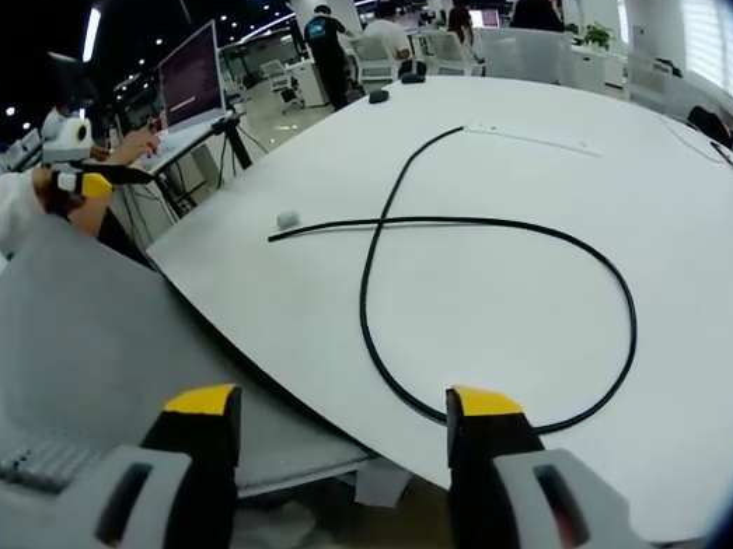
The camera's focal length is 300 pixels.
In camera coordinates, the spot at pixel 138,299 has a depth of 30.2 cm.
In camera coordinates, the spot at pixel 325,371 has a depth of 25.1 cm.
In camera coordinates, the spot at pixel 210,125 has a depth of 51.8 cm.
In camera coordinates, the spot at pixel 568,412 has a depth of 17.2 cm.
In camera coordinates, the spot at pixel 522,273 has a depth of 27.5 cm.
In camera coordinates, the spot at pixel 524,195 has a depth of 35.9 cm.
